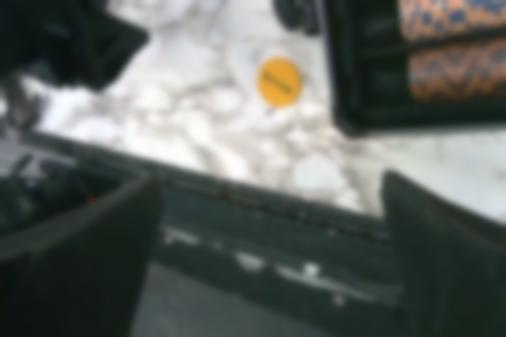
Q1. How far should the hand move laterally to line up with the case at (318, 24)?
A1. Around 1.3in right.

